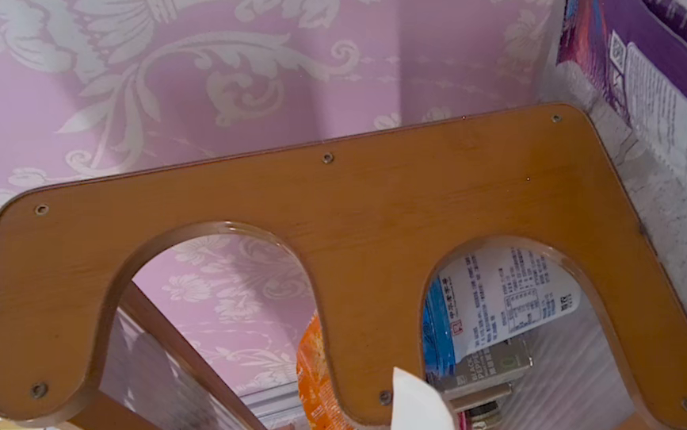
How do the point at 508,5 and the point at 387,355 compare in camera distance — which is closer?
the point at 387,355

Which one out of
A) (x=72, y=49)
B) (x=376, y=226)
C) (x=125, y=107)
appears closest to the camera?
(x=376, y=226)

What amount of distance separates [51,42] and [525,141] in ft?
0.854

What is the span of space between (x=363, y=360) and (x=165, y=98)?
22.2 cm

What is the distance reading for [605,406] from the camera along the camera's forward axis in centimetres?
31.3

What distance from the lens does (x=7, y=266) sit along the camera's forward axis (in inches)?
11.01

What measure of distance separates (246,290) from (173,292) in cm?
6.7

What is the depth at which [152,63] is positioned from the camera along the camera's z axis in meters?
0.361

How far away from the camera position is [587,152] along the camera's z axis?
292mm

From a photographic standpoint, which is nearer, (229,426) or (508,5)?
(508,5)

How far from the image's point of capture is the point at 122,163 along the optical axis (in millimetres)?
419

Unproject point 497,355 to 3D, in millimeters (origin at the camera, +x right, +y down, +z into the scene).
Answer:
(133, 113, 434)

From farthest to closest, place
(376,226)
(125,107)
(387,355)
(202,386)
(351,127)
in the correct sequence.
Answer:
(202,386) > (351,127) > (125,107) > (376,226) > (387,355)

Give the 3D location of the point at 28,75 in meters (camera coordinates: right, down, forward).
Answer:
(-0.166, -0.066, 0.357)

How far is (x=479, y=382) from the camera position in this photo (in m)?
0.433

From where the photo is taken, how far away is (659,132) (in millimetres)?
194

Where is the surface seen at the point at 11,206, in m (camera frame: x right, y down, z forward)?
(-0.150, 0.000, 0.297)

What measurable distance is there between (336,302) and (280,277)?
0.324 meters

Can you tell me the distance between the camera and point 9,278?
10.87 inches

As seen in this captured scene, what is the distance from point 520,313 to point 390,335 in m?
0.104

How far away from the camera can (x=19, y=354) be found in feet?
0.840

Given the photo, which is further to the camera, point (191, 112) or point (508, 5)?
point (191, 112)

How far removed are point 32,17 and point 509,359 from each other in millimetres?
372
